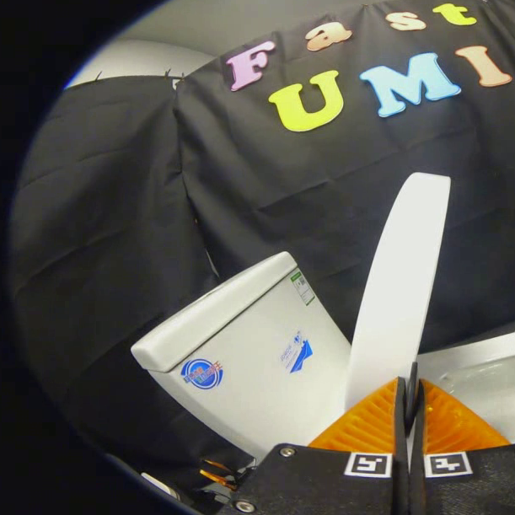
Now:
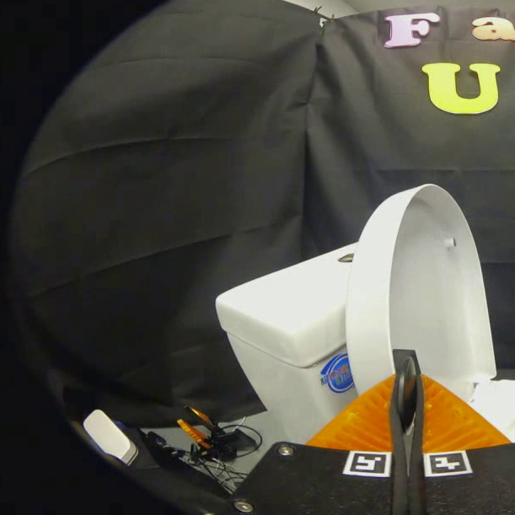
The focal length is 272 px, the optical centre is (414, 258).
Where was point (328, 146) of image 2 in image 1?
[213, 200]
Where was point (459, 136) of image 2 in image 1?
[318, 149]
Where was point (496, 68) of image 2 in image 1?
[334, 73]
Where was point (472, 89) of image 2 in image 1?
[318, 101]
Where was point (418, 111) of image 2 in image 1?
[276, 141]
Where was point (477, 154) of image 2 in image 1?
[336, 159]
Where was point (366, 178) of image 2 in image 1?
[252, 220]
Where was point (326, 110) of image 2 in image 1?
[199, 170]
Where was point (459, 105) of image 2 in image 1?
[310, 121]
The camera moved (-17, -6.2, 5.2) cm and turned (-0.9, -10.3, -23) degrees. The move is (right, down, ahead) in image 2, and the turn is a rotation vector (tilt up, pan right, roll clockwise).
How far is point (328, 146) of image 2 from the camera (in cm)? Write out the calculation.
In image 1: (213, 200)
Lens distortion: too large to triangulate
Depth by eye ≈ 102.1 cm
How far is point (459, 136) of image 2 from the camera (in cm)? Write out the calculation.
In image 1: (318, 149)
Lens distortion: too large to triangulate
Depth by eye ≈ 94.2 cm
